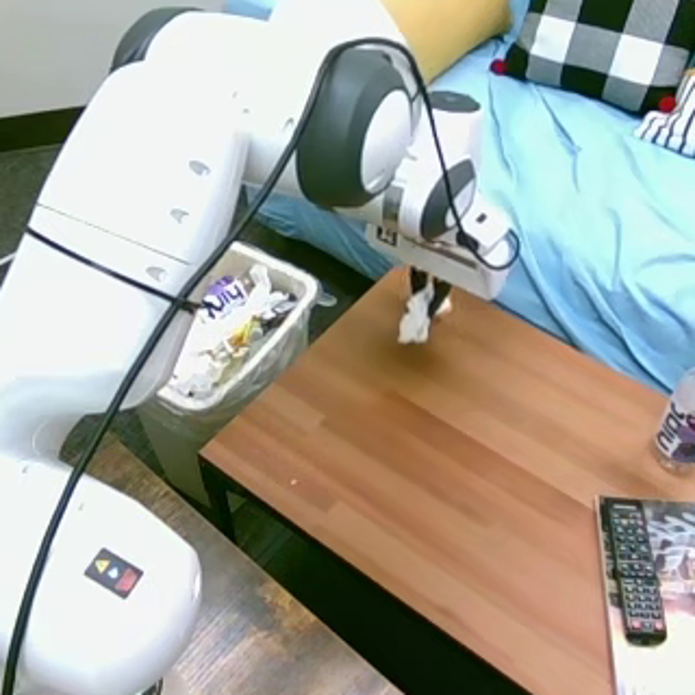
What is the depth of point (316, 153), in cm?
52.4
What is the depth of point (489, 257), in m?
1.036
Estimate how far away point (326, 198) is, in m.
0.545
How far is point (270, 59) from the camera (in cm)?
53.5
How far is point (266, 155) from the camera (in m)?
0.542
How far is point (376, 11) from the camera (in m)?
0.612
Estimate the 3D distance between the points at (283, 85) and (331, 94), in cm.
3.2
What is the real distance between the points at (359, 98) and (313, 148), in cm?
4.1
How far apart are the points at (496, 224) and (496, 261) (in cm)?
4.5
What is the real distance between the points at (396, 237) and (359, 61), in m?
0.591
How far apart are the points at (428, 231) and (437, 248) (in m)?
0.165
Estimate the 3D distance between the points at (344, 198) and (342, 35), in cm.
13.9
